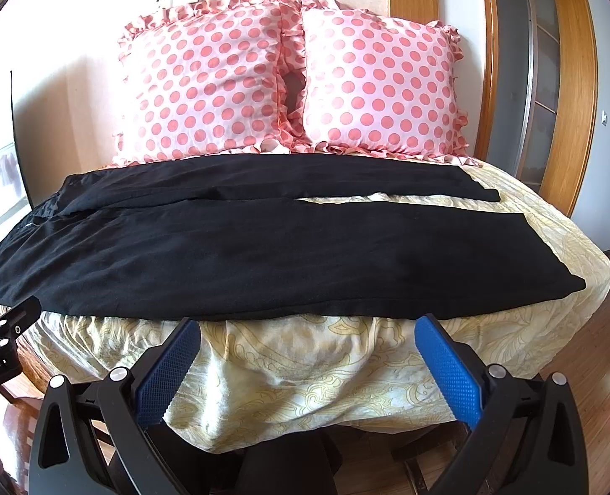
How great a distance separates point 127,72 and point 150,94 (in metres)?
0.140

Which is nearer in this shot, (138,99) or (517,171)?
(138,99)

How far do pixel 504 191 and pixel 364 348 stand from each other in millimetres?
473

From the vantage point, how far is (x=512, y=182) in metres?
0.453

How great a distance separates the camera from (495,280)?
0.651ft

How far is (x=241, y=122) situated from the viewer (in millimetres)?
501

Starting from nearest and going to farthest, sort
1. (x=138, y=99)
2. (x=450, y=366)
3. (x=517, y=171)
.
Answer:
(x=450, y=366) → (x=138, y=99) → (x=517, y=171)

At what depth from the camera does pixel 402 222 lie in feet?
0.888

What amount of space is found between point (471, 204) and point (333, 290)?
0.976 ft

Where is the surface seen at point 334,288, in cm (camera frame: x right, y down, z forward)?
(2.1, 3.0, 18.4)

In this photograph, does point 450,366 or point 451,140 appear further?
point 451,140

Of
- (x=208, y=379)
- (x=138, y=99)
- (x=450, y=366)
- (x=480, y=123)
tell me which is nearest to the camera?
(x=450, y=366)

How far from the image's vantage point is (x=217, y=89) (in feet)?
1.541

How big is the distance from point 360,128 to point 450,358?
1.726 ft

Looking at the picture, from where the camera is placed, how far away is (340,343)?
16.1 cm

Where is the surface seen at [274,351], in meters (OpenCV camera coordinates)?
(-0.020, 0.067, 0.158)

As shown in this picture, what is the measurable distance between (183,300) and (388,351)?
151mm

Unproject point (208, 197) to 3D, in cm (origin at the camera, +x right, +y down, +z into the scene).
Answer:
(-13.2, -6.7, 32.9)

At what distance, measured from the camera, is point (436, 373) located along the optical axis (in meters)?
0.086

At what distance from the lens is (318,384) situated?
17.3 cm

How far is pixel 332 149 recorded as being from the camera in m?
0.527

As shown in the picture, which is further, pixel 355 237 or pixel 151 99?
pixel 151 99

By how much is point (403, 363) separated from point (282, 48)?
0.657 m
